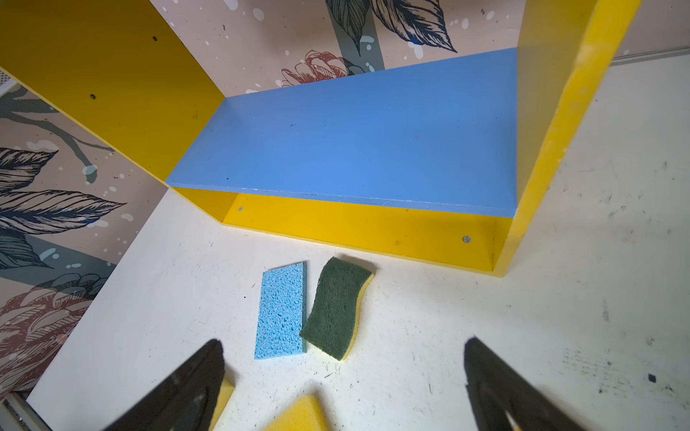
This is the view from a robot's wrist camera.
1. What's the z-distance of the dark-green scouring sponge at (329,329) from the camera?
31.1 cm
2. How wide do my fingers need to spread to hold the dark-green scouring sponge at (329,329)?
6.5 cm
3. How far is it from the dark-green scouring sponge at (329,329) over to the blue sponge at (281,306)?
9.0 cm
